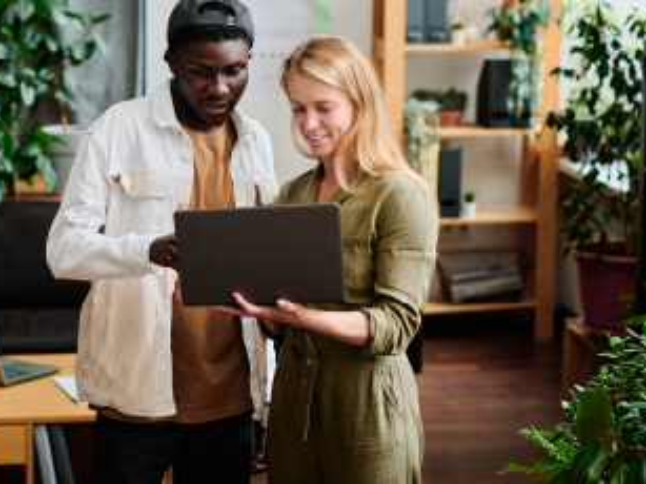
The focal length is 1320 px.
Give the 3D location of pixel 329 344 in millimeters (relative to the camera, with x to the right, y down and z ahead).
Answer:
(7, 124, 1603)

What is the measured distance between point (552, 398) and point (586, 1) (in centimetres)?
162

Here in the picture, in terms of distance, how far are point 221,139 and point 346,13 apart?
8.41ft

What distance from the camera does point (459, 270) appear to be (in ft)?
17.4

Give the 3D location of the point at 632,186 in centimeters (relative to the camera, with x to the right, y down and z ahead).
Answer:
(97, -18, 418)

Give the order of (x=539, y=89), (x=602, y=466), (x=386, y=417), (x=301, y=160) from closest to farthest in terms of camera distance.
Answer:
(x=602, y=466) < (x=386, y=417) < (x=301, y=160) < (x=539, y=89)

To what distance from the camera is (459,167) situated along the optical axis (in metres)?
4.72

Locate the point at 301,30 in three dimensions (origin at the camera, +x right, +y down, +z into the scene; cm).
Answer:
(-7, -66, 411)

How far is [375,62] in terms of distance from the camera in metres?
4.68

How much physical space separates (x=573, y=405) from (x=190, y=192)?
0.61 m

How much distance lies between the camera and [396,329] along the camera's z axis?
1.54 meters

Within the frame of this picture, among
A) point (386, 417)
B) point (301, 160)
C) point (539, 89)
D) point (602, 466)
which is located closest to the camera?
point (602, 466)

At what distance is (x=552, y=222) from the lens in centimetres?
498

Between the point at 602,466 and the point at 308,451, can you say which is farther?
the point at 308,451

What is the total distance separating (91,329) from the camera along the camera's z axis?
1.80 m

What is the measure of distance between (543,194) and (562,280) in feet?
1.69

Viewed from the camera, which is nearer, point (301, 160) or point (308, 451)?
point (308, 451)

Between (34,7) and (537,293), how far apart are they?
7.95 ft

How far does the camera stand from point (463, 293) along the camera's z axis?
5.00 metres

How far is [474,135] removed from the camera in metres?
4.91

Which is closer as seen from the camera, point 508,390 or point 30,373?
point 30,373

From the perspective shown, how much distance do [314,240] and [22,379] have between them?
1.31m

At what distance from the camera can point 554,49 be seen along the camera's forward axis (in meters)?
4.68
